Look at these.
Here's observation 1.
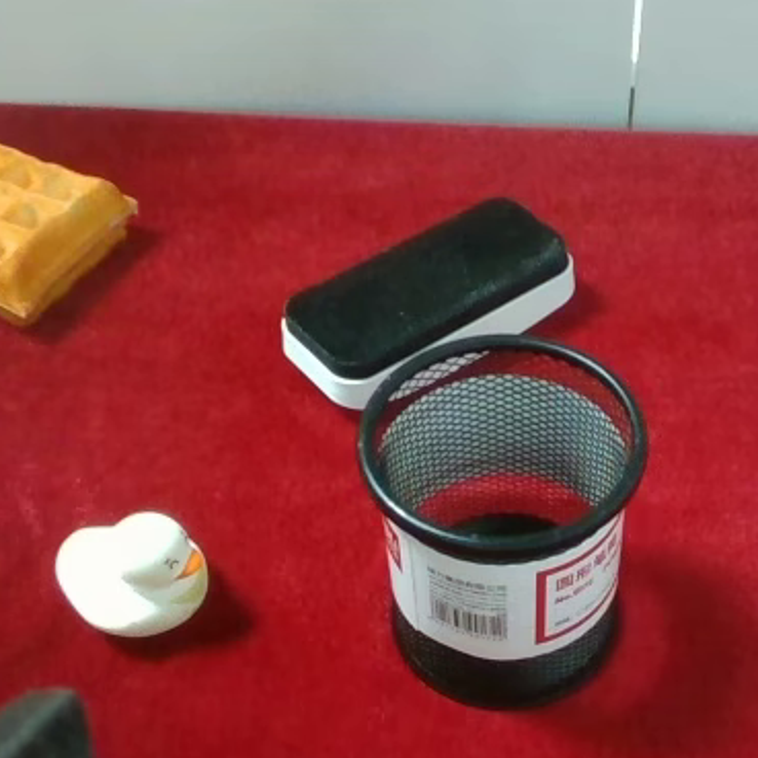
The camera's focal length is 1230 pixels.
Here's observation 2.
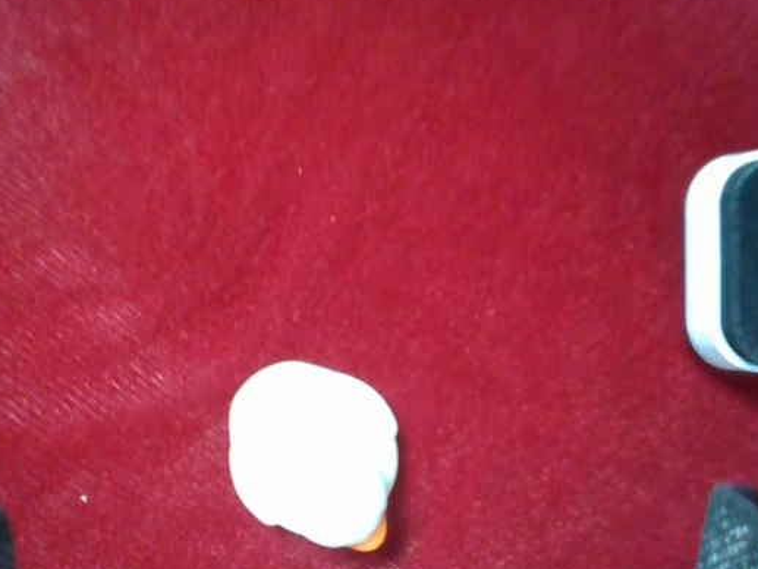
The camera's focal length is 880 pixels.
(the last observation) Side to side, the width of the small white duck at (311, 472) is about 4.6 cm.
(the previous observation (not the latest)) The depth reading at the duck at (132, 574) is 42.3 cm.
